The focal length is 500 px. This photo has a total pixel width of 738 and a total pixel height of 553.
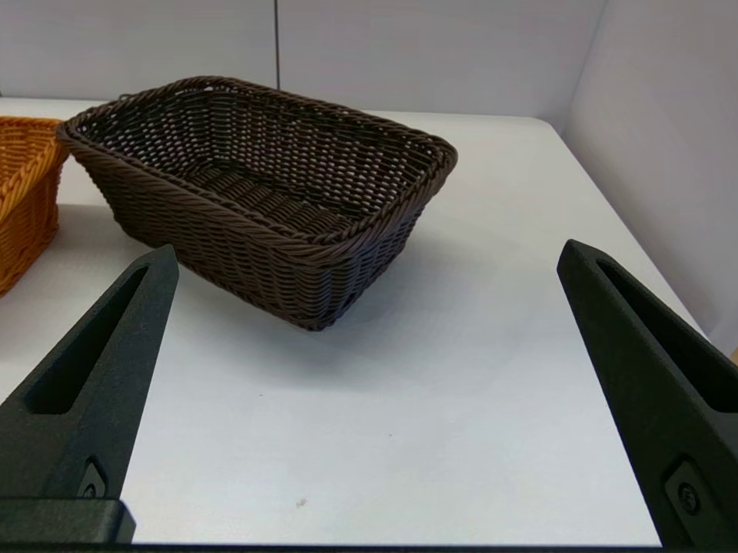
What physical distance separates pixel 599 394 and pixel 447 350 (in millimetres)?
105

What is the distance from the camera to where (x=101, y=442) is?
77 millimetres

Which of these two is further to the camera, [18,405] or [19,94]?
[19,94]

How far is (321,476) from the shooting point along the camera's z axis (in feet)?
0.945

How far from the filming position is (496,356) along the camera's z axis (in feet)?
1.233

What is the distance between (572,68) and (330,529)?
26.21 inches

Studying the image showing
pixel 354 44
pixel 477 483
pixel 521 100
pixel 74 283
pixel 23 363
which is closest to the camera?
pixel 477 483

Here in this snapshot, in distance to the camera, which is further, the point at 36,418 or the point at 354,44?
the point at 354,44

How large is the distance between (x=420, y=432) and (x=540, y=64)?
56.8 cm

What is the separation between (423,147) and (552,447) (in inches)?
9.72

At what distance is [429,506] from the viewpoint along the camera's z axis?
28.0cm

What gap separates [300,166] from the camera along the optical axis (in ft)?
1.608

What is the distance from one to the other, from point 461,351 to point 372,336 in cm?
6.7

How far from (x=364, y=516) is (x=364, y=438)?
0.050 m

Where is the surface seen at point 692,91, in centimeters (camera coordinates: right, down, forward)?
(30.2, -17.5, 49.6)

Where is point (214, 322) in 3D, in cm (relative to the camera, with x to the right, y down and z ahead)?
(-12.1, 3.6, 37.9)

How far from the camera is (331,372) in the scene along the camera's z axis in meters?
0.350

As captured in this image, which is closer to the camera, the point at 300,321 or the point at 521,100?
the point at 300,321

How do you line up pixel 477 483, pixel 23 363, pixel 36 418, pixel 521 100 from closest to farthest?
1. pixel 36 418
2. pixel 477 483
3. pixel 23 363
4. pixel 521 100

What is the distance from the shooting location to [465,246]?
0.488 metres

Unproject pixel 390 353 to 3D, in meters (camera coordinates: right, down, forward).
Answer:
(0.015, 0.057, 0.370)

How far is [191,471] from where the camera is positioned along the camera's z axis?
281 millimetres

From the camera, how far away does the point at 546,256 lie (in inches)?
19.04
